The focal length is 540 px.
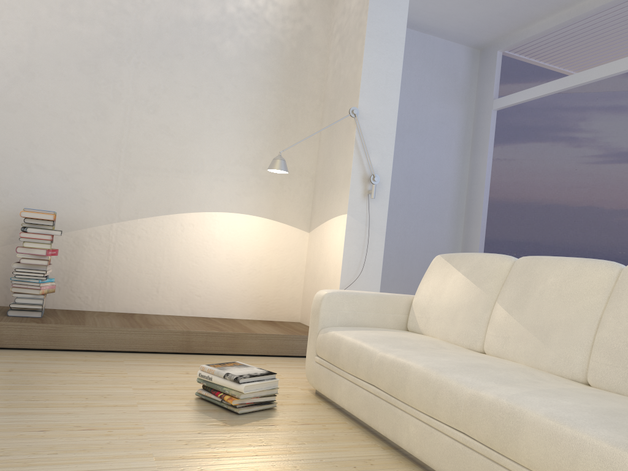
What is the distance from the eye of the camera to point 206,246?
4.40 meters

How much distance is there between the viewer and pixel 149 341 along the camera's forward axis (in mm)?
3548

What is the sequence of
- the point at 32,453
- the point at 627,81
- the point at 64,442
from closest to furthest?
the point at 32,453, the point at 64,442, the point at 627,81

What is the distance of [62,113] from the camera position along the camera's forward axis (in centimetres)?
398

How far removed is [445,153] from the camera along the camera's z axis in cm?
674

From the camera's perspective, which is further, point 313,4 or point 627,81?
point 627,81

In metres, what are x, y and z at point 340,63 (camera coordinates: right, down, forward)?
(0.22, -1.43, 4.53)

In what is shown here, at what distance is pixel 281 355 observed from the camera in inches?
154

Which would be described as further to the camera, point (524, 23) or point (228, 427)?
point (524, 23)

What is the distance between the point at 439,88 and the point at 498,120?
366cm

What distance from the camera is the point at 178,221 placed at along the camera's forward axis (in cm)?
431

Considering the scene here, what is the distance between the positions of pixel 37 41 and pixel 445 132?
459cm

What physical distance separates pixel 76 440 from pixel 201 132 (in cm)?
289

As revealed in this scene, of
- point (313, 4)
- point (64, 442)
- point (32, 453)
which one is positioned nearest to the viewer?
point (32, 453)

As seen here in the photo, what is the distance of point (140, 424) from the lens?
2.19 m

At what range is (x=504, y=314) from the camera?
2.49 metres

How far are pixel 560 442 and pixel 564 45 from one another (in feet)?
19.8

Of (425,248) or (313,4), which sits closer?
(313,4)

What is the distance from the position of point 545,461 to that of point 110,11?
4.11m

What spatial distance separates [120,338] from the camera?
137 inches

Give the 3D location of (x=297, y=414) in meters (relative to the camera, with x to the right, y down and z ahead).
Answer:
(-0.08, 0.84, 2.55)

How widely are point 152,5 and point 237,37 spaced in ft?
2.27

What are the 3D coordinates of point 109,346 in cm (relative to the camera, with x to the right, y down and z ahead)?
(-130, 71, 345)
